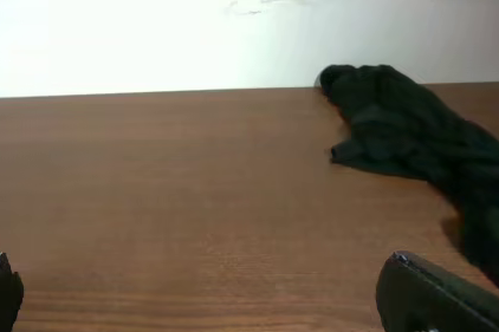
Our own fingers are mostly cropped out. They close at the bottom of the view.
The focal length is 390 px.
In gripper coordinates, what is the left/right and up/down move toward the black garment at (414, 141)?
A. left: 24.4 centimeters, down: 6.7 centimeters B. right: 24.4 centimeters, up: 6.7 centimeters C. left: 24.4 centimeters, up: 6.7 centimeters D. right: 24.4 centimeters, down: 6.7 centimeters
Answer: D.
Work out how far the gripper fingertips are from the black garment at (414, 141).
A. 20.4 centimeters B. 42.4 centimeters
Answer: B.
